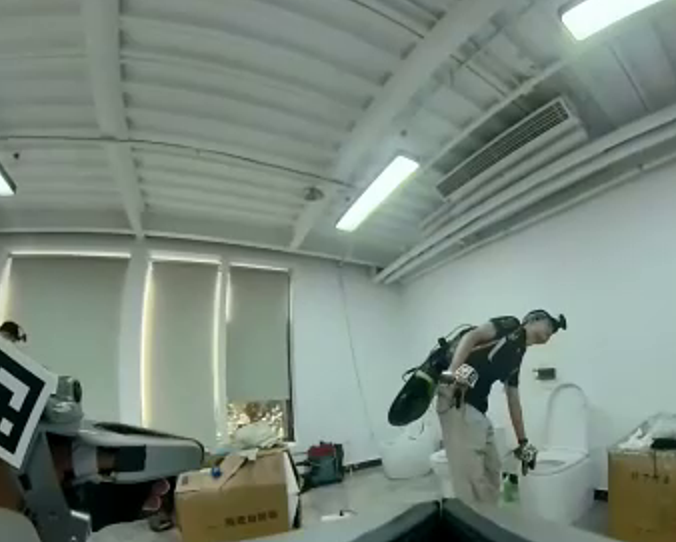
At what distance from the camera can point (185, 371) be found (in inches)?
114.85

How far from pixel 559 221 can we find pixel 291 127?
2.031 meters

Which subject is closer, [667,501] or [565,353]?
[667,501]

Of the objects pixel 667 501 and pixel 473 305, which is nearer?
pixel 667 501

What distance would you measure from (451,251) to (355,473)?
2611 millimetres

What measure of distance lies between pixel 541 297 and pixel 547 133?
121.9 cm

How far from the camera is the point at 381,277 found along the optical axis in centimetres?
366.1

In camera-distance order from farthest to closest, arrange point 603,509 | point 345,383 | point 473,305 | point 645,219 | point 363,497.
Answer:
1. point 345,383
2. point 473,305
3. point 363,497
4. point 645,219
5. point 603,509

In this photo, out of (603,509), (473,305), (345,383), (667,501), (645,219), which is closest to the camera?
(667,501)

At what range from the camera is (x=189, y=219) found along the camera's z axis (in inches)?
120.28

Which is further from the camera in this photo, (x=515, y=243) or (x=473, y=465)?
(x=515, y=243)

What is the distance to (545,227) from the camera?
6.936ft

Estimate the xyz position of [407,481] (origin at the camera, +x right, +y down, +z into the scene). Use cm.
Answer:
(53.9, 194.0, 232.4)

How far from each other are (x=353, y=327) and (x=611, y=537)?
10.322 ft

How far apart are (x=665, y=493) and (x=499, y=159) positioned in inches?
87.17

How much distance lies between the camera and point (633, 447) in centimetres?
74.4

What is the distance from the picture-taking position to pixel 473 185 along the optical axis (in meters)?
2.207

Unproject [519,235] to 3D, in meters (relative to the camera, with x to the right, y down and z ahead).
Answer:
(1.517, -0.389, 2.353)

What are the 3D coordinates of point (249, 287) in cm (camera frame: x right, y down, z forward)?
(-95.6, 15.1, 342.3)

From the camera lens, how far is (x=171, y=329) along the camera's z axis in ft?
9.959

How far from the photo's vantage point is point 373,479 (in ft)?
8.320

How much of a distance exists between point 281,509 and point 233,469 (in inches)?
18.32

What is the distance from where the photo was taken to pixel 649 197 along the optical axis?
4.427 ft
